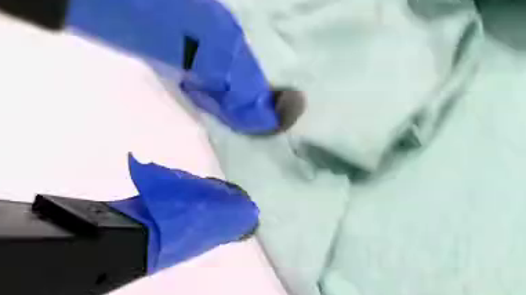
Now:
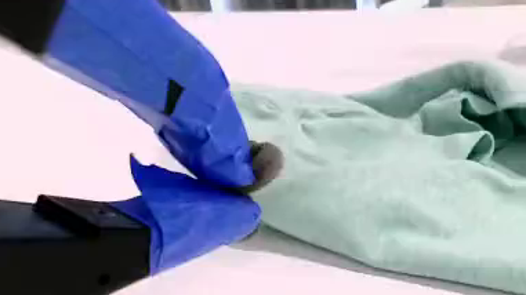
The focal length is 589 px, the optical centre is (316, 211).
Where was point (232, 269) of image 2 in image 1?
[239, 247]
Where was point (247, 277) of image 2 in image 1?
[255, 255]
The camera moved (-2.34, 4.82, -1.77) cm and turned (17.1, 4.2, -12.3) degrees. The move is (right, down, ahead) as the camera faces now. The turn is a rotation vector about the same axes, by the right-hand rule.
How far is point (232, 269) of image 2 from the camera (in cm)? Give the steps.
Same point in image 1: (239, 247)
Lens distortion: too large to triangulate
Depth by eye ~ 23.3 cm
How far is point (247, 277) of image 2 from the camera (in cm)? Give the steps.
Same point in image 1: (255, 255)
Lens distortion: too large to triangulate
Depth by eye ~ 22.7 cm
